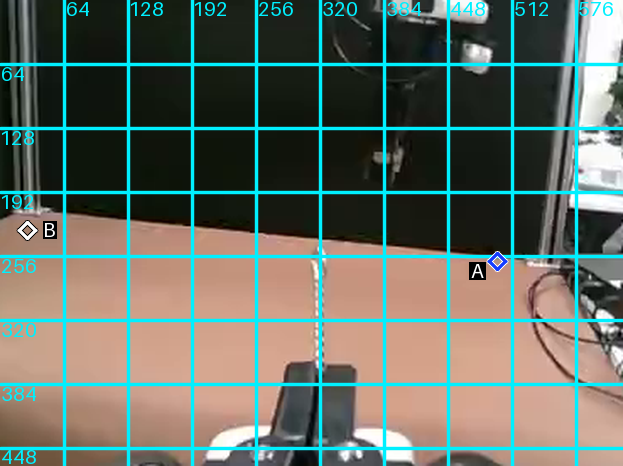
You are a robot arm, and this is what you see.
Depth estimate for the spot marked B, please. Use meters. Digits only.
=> 1.4
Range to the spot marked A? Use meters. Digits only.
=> 1.4
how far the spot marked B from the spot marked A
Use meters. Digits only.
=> 1.0
